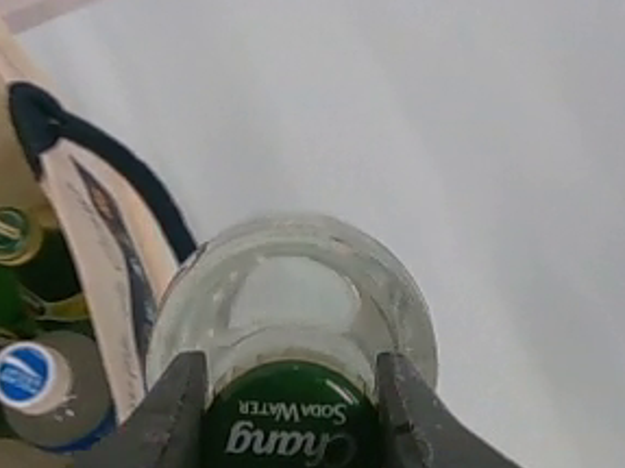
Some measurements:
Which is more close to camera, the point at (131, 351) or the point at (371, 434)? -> The point at (371, 434).
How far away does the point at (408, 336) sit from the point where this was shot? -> Roughly 15.8 cm.
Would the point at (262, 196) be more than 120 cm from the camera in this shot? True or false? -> False.
